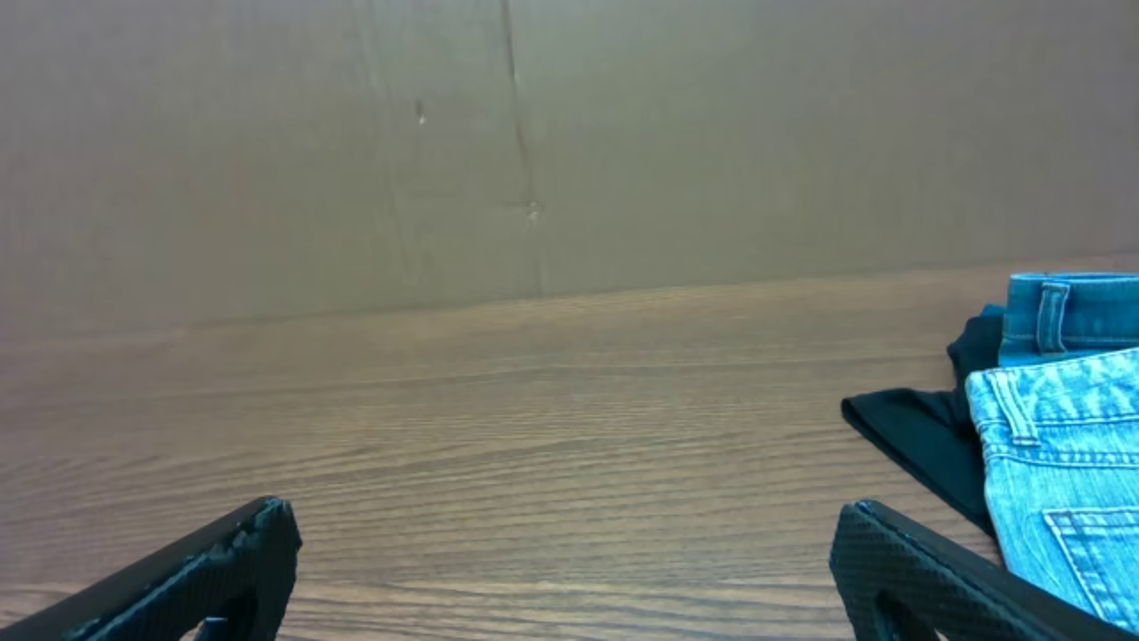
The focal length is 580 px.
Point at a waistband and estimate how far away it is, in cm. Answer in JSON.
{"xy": [1081, 390], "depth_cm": 31.2}
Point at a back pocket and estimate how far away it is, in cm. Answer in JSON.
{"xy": [1097, 531], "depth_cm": 26.6}
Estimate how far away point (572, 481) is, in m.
0.37
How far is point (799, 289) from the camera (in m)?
0.58
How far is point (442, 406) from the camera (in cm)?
47.2
